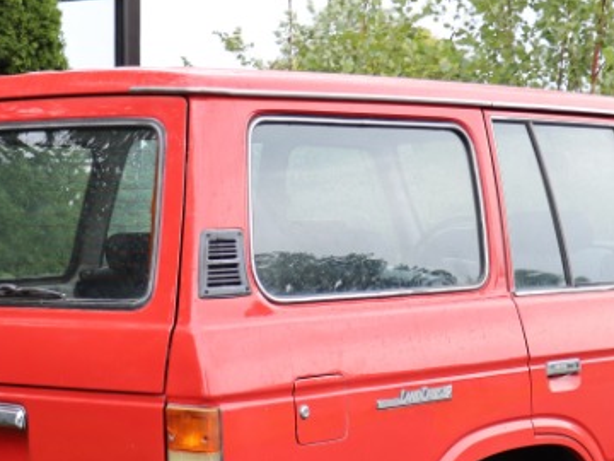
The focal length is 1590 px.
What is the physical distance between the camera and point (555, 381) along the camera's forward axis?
196 inches

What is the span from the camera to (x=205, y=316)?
161 inches

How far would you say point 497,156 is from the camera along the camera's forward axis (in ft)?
16.9

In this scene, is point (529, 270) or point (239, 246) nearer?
point (239, 246)

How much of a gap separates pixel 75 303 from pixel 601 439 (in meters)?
1.85

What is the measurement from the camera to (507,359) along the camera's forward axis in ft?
15.8

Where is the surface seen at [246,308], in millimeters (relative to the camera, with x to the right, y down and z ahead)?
(-160, 206, 4186)

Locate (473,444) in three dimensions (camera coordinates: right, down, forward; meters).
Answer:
(0.49, 0.63, 4.64)

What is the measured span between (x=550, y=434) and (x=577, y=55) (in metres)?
9.31

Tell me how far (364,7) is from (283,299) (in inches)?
497

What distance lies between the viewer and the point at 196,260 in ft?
13.6

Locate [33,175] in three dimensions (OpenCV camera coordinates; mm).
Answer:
(-821, -165, 4774)

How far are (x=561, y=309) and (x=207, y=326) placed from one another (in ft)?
4.91

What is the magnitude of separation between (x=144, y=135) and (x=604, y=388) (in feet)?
5.90

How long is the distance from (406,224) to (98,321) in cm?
106

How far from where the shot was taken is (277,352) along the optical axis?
13.7 feet

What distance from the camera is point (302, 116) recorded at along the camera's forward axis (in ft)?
14.9

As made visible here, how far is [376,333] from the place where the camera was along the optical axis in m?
4.44

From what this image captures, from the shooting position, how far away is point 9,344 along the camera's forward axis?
4.36 m

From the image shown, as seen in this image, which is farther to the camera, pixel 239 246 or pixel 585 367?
pixel 585 367
